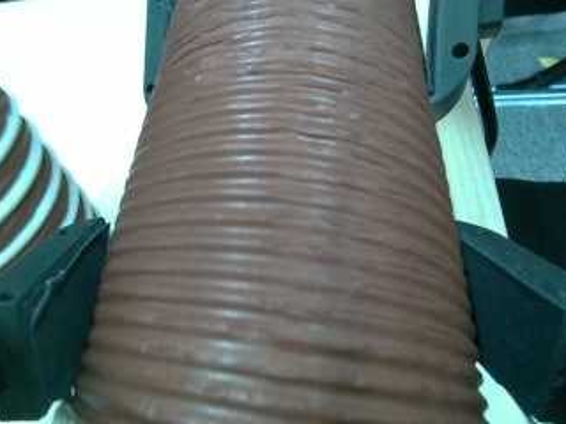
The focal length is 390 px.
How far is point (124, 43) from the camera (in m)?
0.377
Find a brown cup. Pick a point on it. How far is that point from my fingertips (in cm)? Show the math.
Where the fingertips would meet: at (262, 237), depth ≈ 11.4 cm
Brown cup: at (289, 219), depth ≈ 5.6 cm
Forward = object depth − fingertip depth = 5.6 − 11.4 = -5.8 cm
Right of the fingertips ≈ -0.1 cm
Down from the fingertips ≈ -0.6 cm
Total distance = √(forward² + right² + down²) = √((-5.8)² + (-0.1)² + (-0.6)²) = 5.8 cm
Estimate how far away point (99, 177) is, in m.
0.259
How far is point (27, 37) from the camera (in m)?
0.432
